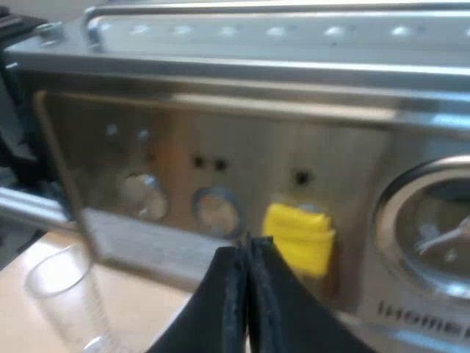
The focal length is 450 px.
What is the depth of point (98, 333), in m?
0.407
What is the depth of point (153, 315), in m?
0.468
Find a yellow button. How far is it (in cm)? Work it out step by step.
Pixel: (297, 237)
Endpoints: (262, 232), (332, 250)
Apparent size = √((332 − 262)² + (250 − 232)²) = 72 px
Physical size ≈ 2.1 cm
Distance from the camera = focal length × physical size / apparent size = 450 × 2.1 / 72 = 13.1 cm
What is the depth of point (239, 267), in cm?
10.2
